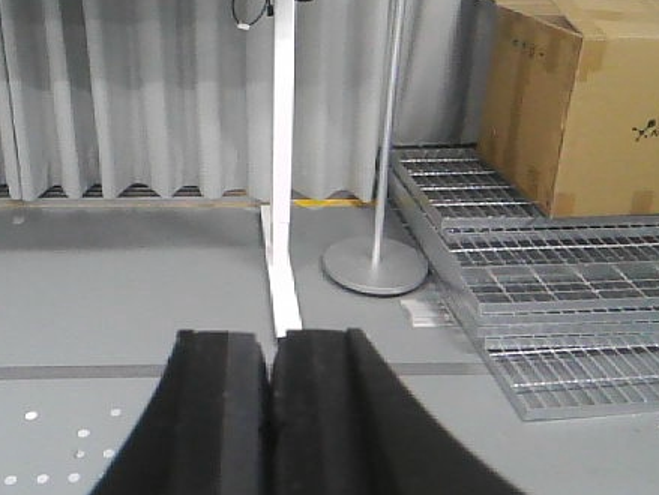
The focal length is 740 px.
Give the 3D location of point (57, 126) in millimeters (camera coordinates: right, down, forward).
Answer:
(-788, -350, 2089)

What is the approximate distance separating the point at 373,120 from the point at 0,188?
1.16 m

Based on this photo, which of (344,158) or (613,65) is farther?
(344,158)

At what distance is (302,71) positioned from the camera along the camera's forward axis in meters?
2.15

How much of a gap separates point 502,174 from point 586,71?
438 millimetres

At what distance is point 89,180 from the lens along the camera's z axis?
2231 millimetres

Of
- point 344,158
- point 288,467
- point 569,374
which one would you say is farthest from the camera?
point 344,158

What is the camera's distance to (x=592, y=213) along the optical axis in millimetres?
1888

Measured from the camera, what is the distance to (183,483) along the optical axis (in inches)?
3.37

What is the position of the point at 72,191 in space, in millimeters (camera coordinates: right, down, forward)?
(-776, -169, 2193)

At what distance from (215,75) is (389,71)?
1.976 feet

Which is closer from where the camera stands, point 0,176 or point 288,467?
point 288,467

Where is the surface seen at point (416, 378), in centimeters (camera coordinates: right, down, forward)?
(18.1, 27.4, 161.3)

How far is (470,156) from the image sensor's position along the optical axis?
2.22m

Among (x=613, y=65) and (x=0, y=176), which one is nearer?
(x=613, y=65)

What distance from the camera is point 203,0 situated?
6.491 ft

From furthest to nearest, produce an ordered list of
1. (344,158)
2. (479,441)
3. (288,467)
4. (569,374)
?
(344,158) → (569,374) → (479,441) → (288,467)

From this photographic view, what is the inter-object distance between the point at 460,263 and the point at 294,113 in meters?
0.74

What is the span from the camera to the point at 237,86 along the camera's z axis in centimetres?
214.1

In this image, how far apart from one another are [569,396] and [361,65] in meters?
1.07

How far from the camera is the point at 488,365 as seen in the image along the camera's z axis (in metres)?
1.68

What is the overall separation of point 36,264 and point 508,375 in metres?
1.19

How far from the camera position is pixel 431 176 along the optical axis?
2077 millimetres
